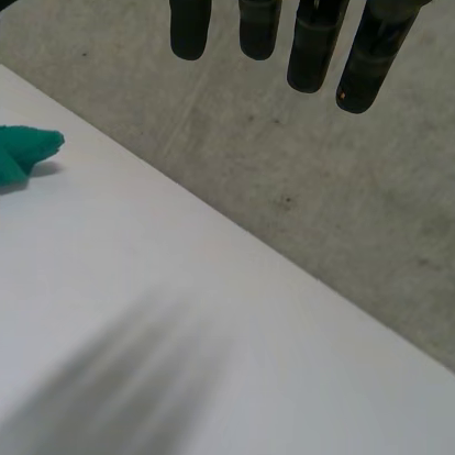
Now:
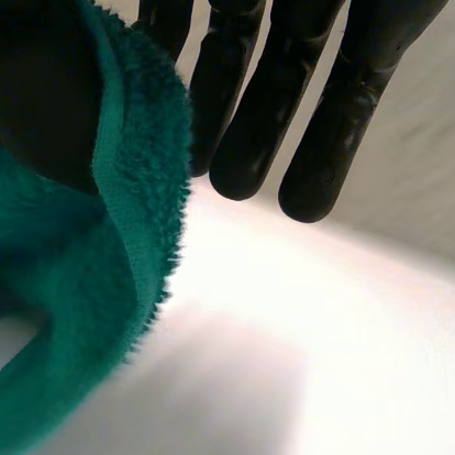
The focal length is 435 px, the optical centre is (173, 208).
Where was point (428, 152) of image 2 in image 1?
[255, 139]
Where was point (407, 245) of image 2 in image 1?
[227, 211]
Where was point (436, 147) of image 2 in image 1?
[262, 137]
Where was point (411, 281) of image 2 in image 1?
[204, 236]
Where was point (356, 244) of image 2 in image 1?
[183, 201]
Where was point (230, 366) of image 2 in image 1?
out of view
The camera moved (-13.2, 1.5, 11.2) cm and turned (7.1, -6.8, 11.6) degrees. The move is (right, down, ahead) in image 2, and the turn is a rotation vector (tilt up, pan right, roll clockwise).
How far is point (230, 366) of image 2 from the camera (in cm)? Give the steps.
Same point in image 1: out of view, so can't triangulate
Depth by eye ≈ 27.0 cm
